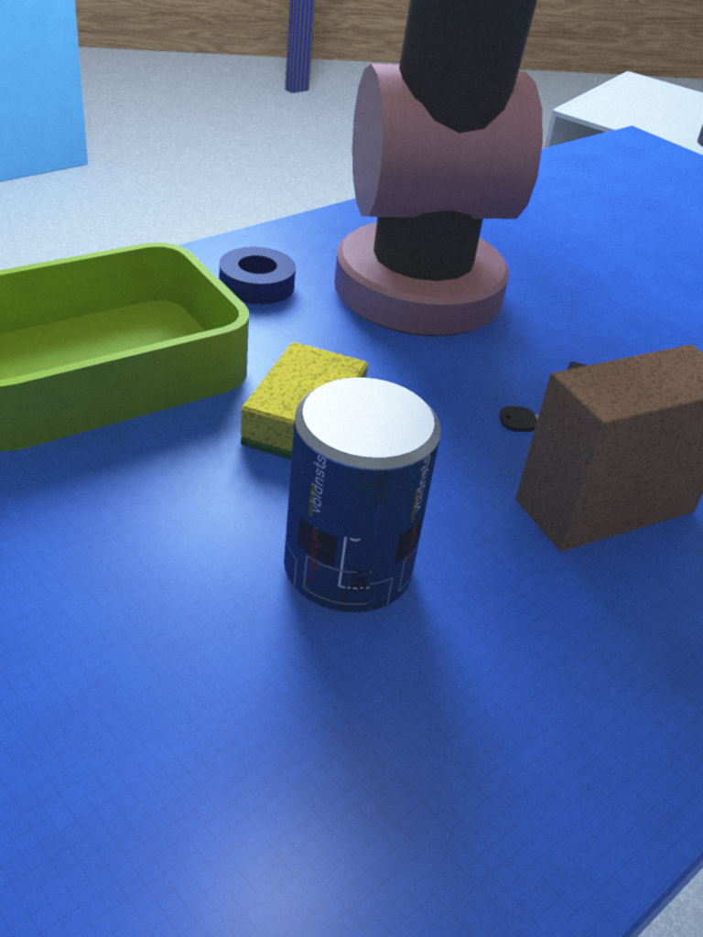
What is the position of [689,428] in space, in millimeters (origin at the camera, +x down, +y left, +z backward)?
(-23, -196, -548)

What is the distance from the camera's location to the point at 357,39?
12.525ft

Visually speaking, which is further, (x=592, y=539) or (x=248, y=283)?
(x=248, y=283)

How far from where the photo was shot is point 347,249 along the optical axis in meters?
0.774

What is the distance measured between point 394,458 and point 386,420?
0.029m

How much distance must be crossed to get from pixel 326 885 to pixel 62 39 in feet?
8.770

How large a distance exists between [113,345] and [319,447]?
0.295 meters

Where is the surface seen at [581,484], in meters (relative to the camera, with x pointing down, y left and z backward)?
(0.009, -0.131, -0.537)

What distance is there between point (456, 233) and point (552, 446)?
0.791ft

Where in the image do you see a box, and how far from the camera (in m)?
(616, 447), 0.528 m

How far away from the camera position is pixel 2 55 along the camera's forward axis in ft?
8.179

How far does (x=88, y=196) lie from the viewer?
2.669m

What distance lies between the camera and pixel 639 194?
1.016 metres

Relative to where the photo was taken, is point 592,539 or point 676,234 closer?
point 592,539

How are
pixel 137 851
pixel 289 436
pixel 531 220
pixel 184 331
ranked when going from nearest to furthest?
pixel 137 851, pixel 289 436, pixel 184 331, pixel 531 220

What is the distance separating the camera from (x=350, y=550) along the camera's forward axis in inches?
18.98

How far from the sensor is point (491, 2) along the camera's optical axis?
60.0cm

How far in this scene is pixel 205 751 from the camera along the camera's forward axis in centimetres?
44.3
